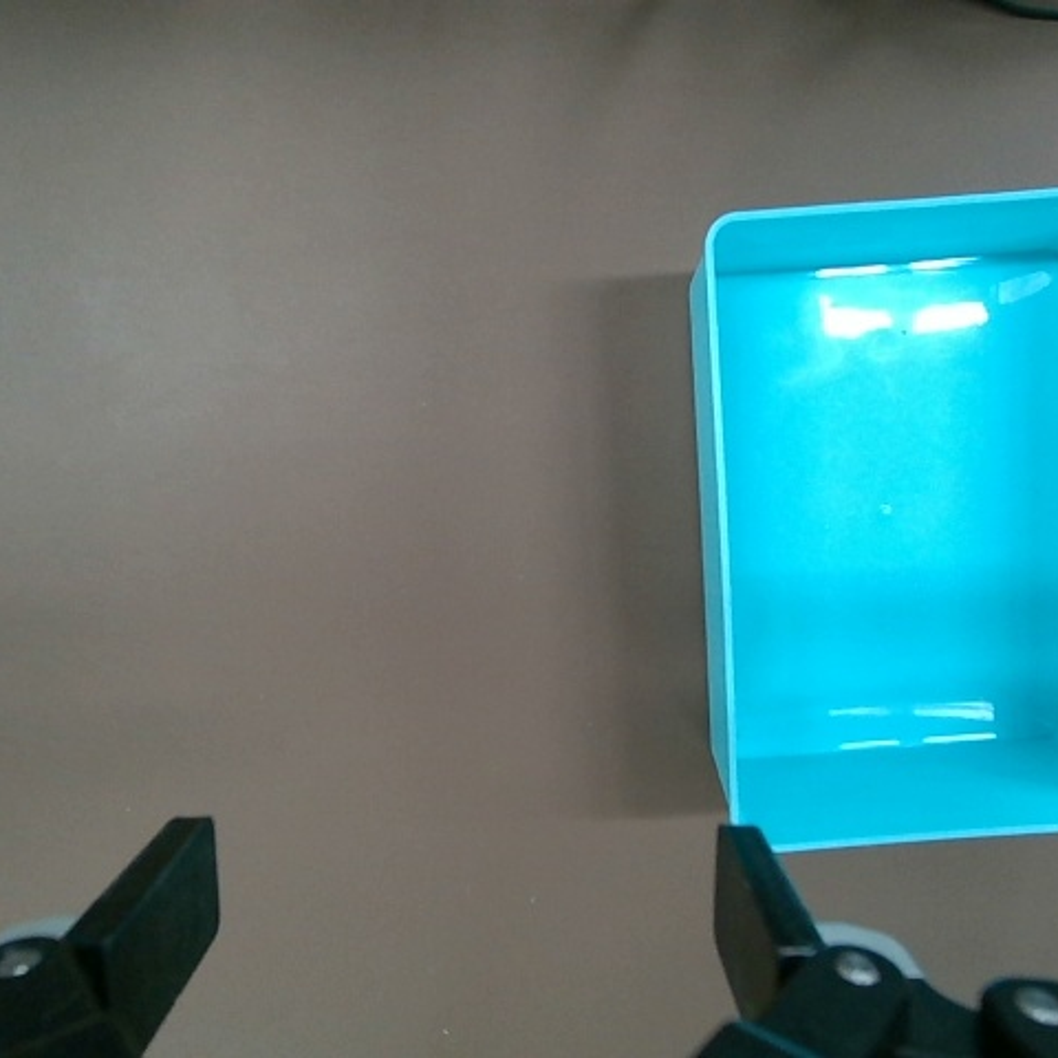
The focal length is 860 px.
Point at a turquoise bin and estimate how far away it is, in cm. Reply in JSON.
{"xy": [953, 391], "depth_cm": 50.6}
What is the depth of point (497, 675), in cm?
53.0
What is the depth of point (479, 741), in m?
0.54
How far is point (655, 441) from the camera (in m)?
0.51
